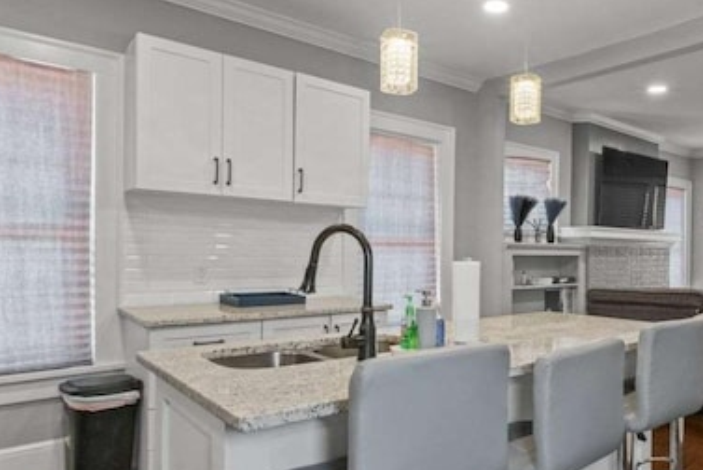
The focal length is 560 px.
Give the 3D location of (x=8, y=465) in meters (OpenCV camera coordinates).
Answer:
(-1.70, 1.17, 3.15)

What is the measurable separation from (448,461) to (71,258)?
2673 mm

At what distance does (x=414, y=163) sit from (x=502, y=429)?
11.5 feet

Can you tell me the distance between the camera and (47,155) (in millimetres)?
3286

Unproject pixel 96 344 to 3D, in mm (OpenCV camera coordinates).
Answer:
(-1386, 608, 3380)

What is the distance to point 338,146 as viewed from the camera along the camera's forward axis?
392 centimetres

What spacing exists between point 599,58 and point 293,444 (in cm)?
379

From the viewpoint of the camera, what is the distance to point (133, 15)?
3546mm

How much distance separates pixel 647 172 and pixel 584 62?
2980 mm

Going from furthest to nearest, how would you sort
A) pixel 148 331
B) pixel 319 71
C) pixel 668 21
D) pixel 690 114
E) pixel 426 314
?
pixel 690 114, pixel 319 71, pixel 668 21, pixel 148 331, pixel 426 314

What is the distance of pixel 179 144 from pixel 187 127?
108mm

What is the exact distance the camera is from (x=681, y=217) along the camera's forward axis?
7.88 meters

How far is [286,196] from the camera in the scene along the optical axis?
3.71m

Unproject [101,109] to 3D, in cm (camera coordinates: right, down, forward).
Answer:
(-137, -71, 340)

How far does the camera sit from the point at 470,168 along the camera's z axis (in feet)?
16.5

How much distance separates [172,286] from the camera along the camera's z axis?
3.61 meters

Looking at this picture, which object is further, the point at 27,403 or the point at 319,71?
the point at 319,71

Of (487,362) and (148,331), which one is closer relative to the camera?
(487,362)

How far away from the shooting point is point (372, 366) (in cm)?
125

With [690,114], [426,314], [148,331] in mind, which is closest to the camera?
[426,314]

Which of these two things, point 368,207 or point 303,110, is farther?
point 368,207

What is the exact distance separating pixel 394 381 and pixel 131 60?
2.80 metres

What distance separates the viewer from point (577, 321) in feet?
8.80
